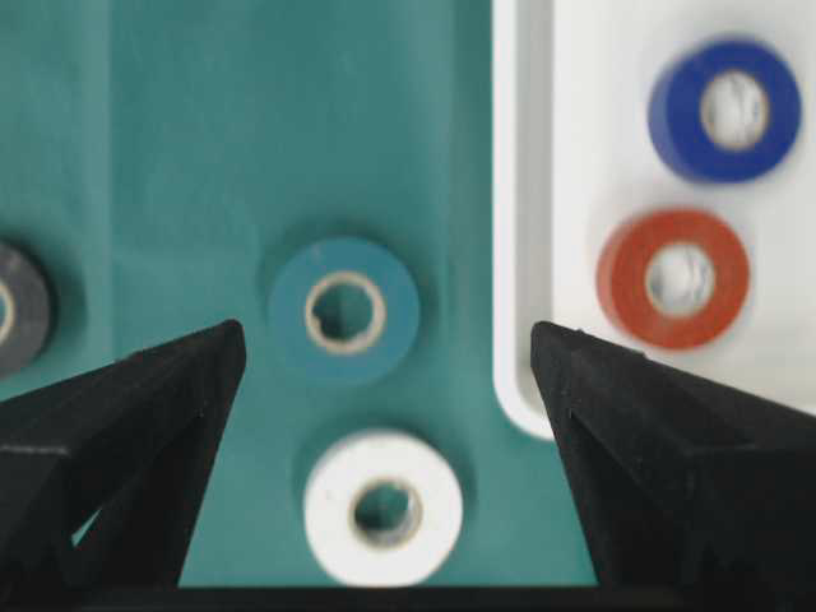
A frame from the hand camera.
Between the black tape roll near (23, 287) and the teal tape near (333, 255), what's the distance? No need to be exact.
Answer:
134 mm
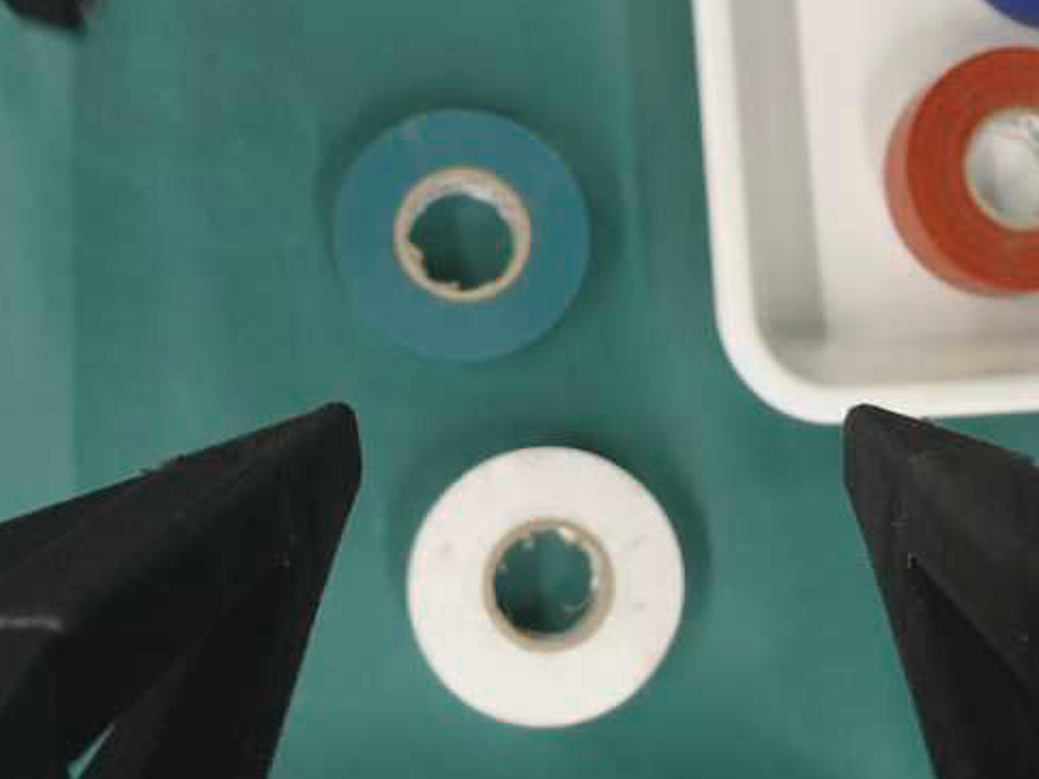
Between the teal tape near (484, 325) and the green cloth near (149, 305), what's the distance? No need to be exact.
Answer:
92 mm
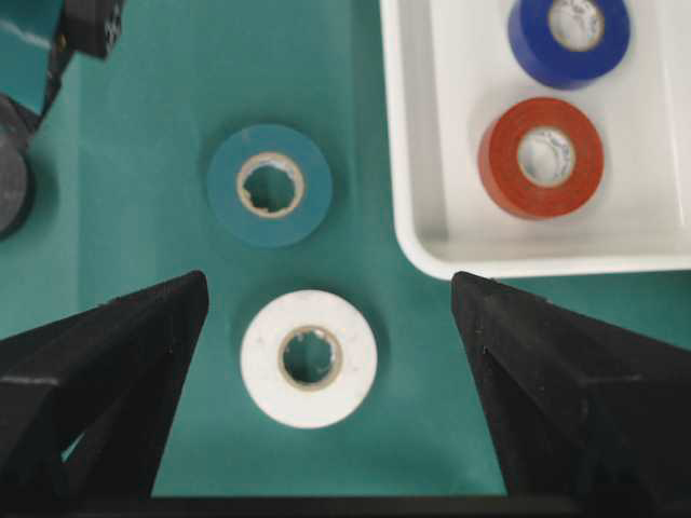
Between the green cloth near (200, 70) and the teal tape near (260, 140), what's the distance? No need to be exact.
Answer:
58 mm
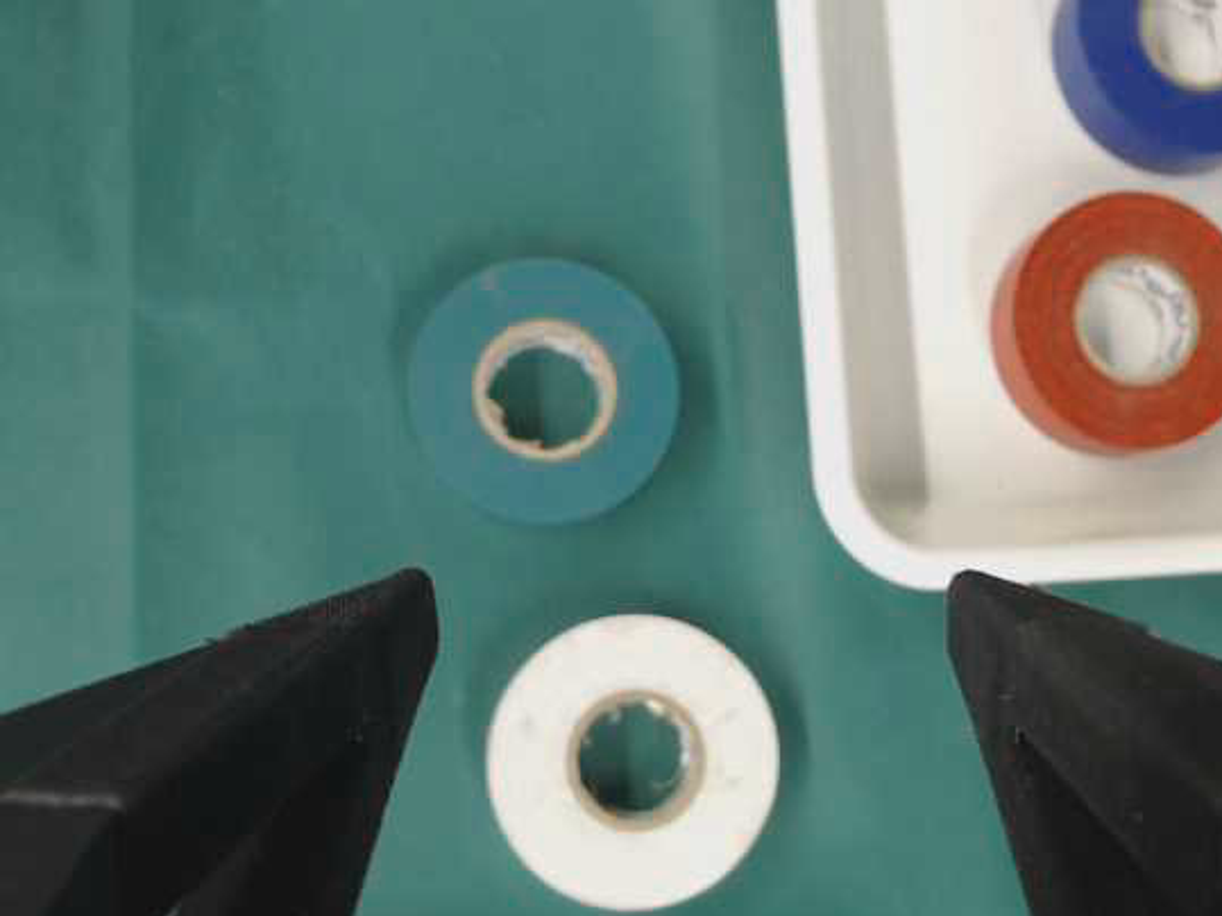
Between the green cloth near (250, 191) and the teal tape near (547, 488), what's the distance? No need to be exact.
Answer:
112 mm
